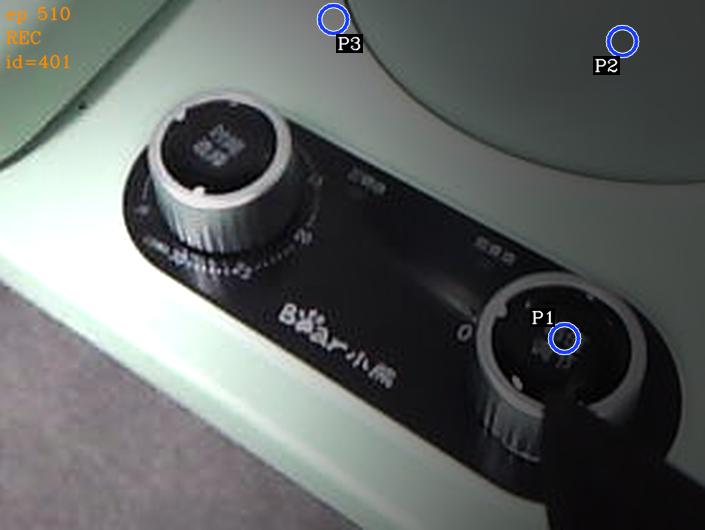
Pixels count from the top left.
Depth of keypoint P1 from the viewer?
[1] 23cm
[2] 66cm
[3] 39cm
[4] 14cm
1
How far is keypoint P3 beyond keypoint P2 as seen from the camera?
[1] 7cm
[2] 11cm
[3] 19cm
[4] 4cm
1
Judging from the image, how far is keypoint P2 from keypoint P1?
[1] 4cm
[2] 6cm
2
